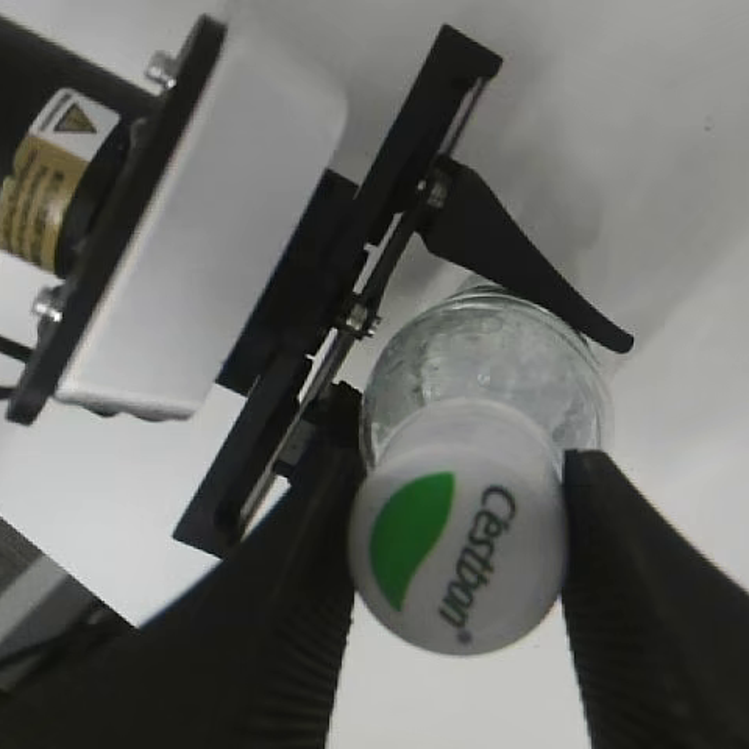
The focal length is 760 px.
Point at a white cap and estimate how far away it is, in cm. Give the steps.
Pixel: (456, 550)
Opposite edges: (351, 527), (565, 527)
Size in the image = 565 - 351 = 214 px
Actual size: about 2.9 cm
Depth = focal length * actual size / size in the image = 760 * 2.9 / 214 = 10.3 cm
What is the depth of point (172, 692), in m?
0.06
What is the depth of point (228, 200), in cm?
12.1
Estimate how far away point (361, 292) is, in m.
0.20
